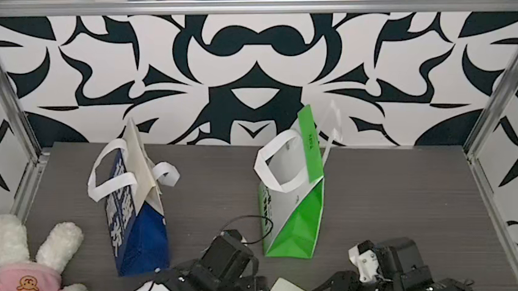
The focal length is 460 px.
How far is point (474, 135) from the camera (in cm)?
122.4
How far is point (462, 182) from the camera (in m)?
1.175
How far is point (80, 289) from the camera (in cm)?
93.2
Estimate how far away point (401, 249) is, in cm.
70.1
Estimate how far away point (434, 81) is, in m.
1.125
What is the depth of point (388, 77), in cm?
111.1
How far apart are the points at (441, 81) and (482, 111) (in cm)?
16.0
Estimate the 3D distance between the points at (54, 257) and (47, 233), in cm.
5.9
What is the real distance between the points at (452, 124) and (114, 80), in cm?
87.3
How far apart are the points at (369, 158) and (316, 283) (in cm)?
41.6
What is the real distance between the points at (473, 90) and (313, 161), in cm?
56.9
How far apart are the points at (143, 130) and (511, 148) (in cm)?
91.1
